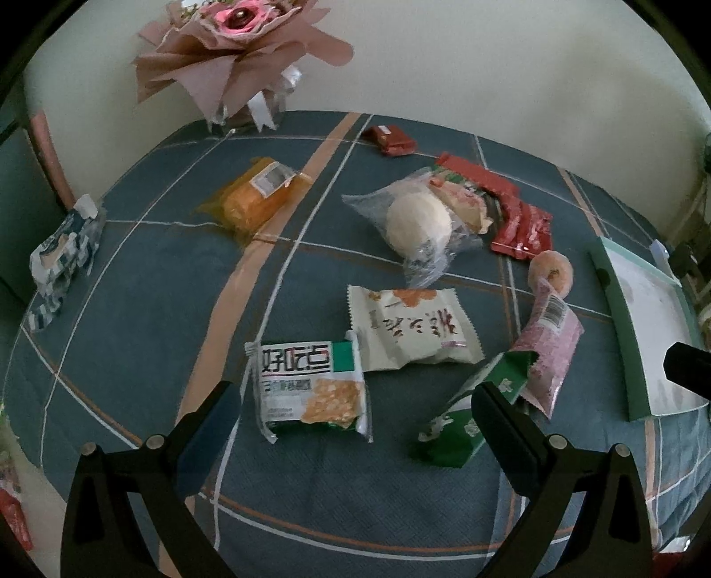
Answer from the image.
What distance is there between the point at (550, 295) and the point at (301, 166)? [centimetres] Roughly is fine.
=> roughly 31 centimetres
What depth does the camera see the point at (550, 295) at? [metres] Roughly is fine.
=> roughly 0.18 metres
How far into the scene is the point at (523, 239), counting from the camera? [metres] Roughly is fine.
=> roughly 0.23 metres
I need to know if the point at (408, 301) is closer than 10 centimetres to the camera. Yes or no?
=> no
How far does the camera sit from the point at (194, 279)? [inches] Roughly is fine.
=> roughly 8 inches
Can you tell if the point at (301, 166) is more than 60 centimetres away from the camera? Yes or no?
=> no
